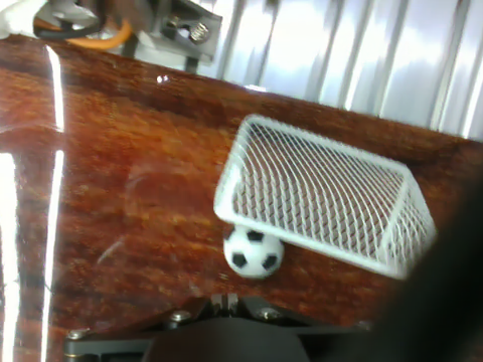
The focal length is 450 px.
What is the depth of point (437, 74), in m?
0.29
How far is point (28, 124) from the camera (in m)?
0.28
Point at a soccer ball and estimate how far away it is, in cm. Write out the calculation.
Pixel: (253, 247)
Edge pixels: (224, 246), (280, 263)
Apparent span = √((280 − 224)² + (263 − 246)²) = 59 px
Physical span ≈ 3.4 cm
Depth = focal length × physical span ÷ apparent span = 450 × 3.4 ÷ 59 = 25.9 cm
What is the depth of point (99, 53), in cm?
28.1
